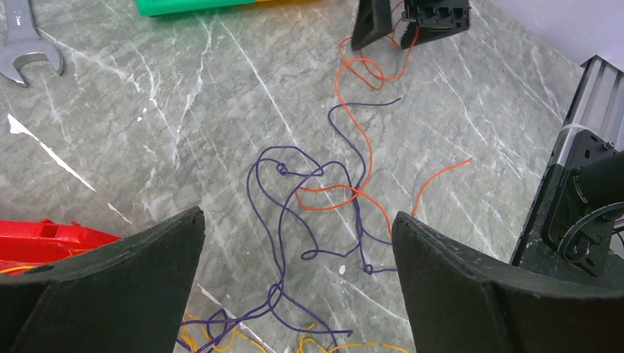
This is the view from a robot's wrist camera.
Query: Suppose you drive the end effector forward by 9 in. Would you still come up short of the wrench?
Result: No.
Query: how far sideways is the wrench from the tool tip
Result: 9.9 in left.
